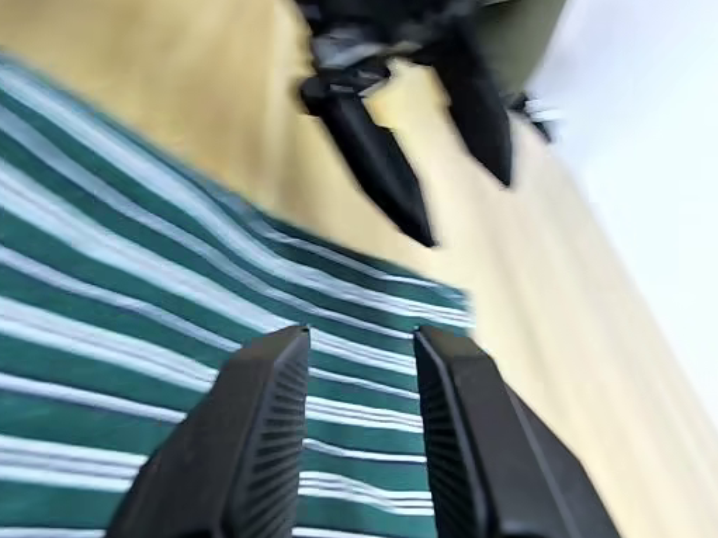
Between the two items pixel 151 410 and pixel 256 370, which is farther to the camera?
pixel 151 410

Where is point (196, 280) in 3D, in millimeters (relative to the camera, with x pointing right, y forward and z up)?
(-71, 186, -5)

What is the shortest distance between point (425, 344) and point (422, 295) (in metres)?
0.212

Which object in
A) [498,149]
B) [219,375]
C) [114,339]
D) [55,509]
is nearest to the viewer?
[219,375]

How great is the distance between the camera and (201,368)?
0.166m

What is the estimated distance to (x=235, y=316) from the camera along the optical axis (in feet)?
0.619

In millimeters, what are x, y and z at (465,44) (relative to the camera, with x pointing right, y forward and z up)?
(51, 212, 107)

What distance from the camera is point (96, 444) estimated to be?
130mm

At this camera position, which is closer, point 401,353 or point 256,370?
point 256,370

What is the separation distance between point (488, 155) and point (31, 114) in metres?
0.202

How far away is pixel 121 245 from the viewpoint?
0.564 ft

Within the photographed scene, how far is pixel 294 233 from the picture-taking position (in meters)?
0.245

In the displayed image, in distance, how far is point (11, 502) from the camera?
111 mm

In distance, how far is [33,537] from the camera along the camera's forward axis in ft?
0.359

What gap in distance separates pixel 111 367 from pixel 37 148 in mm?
93

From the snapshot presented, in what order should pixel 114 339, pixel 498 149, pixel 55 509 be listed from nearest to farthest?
pixel 55 509 < pixel 114 339 < pixel 498 149

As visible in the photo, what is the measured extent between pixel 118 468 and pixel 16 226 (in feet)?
0.296

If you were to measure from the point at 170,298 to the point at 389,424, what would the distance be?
0.119 metres

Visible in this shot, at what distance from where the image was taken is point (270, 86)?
31.7 cm

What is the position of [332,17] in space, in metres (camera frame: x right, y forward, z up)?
(-0.011, 0.180, 0.101)

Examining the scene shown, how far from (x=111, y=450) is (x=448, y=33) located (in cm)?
21.9

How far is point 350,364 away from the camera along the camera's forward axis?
21.8 cm
